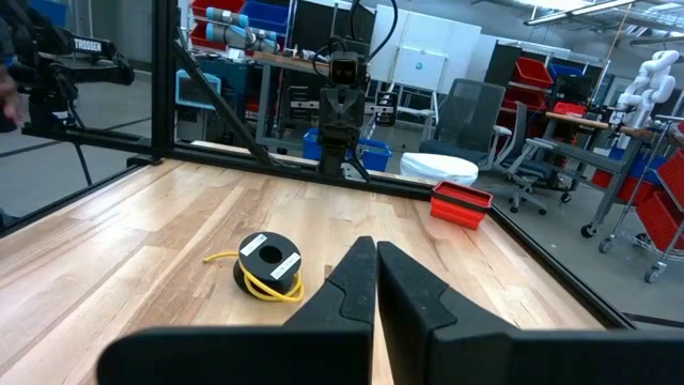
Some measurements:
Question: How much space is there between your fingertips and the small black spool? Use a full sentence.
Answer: The straight-line distance between the gripper tips and the small black spool is 296 mm.

